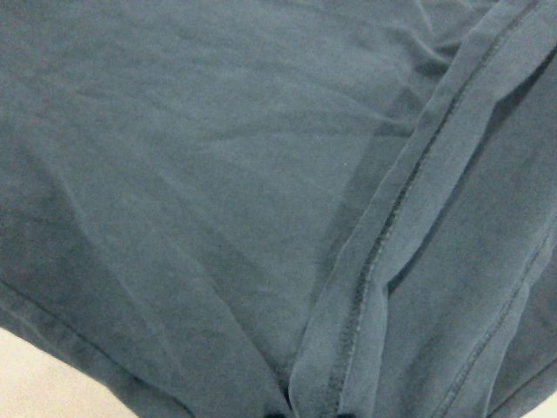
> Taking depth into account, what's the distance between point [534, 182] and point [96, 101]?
215 mm.
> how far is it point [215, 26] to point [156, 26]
27 mm.
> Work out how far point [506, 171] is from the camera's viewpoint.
204 mm.
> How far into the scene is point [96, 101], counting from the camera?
175 mm.
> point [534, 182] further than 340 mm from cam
No.
